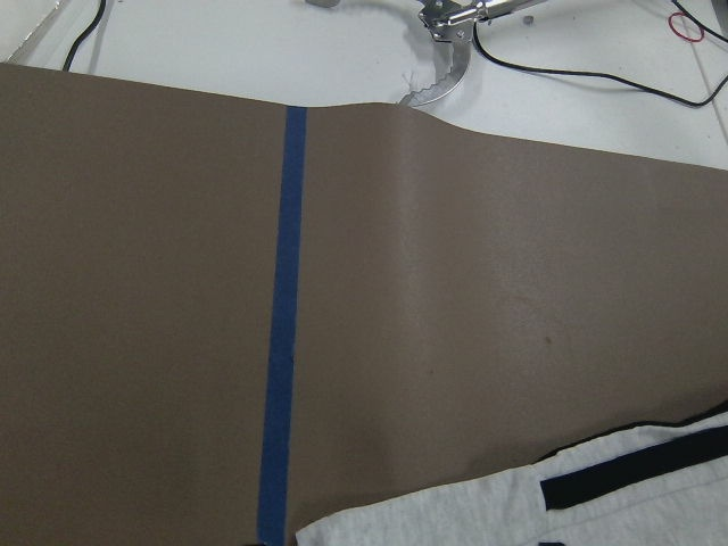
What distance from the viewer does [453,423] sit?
0.22 meters

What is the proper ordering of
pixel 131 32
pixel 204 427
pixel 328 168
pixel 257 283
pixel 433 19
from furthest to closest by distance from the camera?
pixel 433 19 → pixel 131 32 → pixel 328 168 → pixel 257 283 → pixel 204 427

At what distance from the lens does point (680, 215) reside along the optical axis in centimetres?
29.6

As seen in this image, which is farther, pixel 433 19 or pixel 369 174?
pixel 433 19

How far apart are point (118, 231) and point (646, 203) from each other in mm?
272

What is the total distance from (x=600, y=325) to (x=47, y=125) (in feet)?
0.89

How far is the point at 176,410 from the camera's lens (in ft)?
0.66

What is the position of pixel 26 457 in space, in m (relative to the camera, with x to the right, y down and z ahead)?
(-0.117, 0.063, 0.183)

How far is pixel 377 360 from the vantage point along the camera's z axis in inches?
8.82

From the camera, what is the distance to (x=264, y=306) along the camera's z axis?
0.22 m

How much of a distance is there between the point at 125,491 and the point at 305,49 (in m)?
0.36

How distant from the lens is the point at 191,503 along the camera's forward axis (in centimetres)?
18.8

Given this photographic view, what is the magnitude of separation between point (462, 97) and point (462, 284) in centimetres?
25.5

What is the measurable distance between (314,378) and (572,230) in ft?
0.51

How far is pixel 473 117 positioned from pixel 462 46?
0.06 m

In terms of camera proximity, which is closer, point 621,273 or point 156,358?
point 156,358

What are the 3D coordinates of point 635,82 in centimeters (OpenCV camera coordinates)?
(25.9, -18.5, 50.4)

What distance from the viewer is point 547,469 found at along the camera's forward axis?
21.6 cm

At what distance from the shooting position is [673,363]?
0.838ft

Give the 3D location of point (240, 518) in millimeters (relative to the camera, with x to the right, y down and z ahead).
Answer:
(-44, 87, 189)

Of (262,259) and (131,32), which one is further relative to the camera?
(131,32)

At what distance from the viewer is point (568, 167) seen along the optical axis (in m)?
0.29

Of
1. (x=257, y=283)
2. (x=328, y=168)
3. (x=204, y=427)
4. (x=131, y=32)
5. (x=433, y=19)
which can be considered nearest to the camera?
(x=204, y=427)
